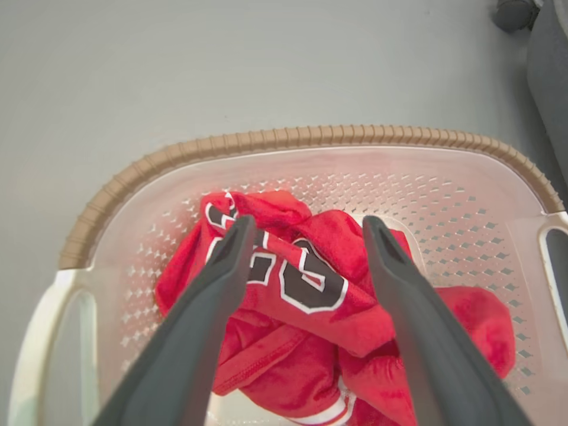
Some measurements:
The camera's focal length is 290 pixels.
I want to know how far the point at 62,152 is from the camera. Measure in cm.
30.9
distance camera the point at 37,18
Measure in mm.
336
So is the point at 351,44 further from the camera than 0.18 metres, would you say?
Yes
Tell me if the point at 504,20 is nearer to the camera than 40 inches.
Yes
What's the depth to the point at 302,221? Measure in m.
0.224
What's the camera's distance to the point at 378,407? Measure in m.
0.166
